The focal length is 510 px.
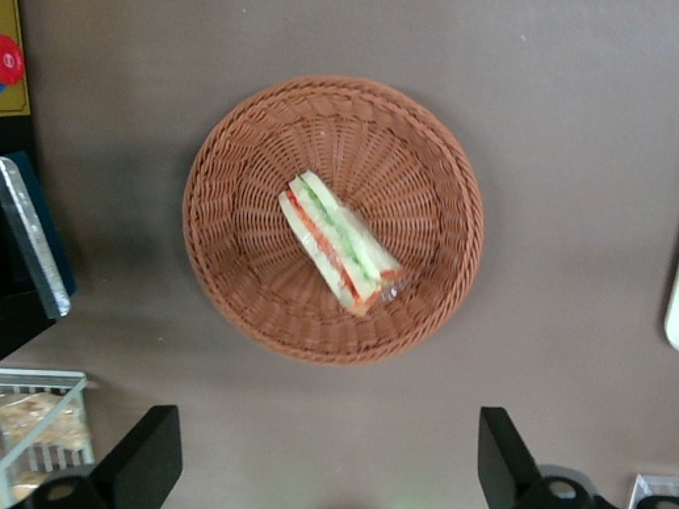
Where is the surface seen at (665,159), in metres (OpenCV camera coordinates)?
(0.330, -0.097, 0.493)

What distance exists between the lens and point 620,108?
18.96 inches

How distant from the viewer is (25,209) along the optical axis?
0.459 metres

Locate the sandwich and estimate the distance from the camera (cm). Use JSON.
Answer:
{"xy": [343, 248], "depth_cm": 45.5}

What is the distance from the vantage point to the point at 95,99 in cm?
53.2

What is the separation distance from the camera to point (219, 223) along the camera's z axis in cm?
53.6

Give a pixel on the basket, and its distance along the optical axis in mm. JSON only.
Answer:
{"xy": [230, 285], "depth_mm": 546}

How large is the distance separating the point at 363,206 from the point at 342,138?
0.071 meters

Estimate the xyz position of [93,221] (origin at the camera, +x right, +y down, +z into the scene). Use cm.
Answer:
(-27.0, -3.7, 57.8)

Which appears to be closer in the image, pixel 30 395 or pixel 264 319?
pixel 264 319

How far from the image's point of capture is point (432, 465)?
64.9 centimetres

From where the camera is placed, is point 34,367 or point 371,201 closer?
point 371,201

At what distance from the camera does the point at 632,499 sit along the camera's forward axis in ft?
2.086

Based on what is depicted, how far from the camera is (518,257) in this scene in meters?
0.544

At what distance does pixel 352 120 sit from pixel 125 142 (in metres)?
0.241

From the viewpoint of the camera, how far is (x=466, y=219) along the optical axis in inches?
18.83

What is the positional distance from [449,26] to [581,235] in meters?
0.255

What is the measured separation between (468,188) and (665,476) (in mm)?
479

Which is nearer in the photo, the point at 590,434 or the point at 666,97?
the point at 666,97
